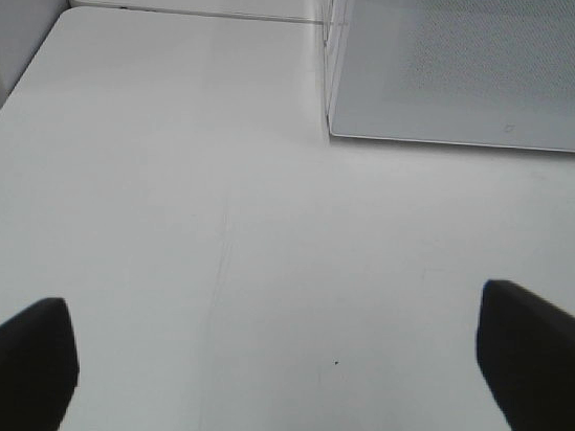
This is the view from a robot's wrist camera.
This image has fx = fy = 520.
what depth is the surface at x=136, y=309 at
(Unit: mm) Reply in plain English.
The distance between the lens and the surface at x=136, y=309 is 404 millimetres.
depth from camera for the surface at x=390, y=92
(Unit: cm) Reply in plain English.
Relative to the camera, the surface at x=390, y=92 sits at a depth of 48.7 centimetres.
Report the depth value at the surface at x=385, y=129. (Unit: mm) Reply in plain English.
The range from the camera to the surface at x=385, y=129 is 523 millimetres.
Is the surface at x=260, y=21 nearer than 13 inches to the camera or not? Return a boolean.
False
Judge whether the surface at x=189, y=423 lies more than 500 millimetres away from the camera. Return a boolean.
False
